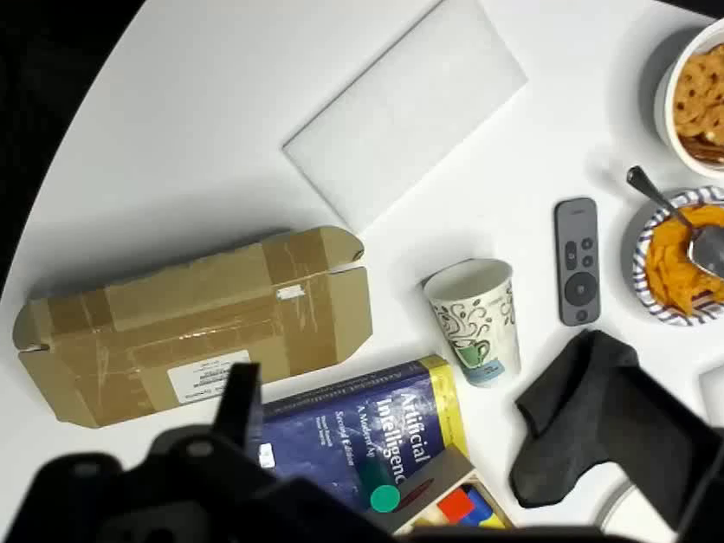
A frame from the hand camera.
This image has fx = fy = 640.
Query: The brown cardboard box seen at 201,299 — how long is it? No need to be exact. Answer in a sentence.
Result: The real-world length of the brown cardboard box seen at 201,299 comes to approximately 31 centimetres.
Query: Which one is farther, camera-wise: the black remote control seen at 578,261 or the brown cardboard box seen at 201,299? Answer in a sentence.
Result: Ranking the black remote control seen at 578,261 and the brown cardboard box seen at 201,299 by depth, the farther comes out as the black remote control.
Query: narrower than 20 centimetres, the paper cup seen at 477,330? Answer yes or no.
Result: yes
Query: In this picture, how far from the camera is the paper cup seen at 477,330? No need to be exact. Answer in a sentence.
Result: Seen from the camera, the paper cup seen at 477,330 lies at a depth of 62 centimetres.
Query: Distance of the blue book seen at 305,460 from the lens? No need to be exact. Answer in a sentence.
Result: The blue book seen at 305,460 appears at a camera distance of 66 centimetres.
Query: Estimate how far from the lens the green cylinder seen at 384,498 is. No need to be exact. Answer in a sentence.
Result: The z-distance from the camera to the green cylinder seen at 384,498 is 64 centimetres.
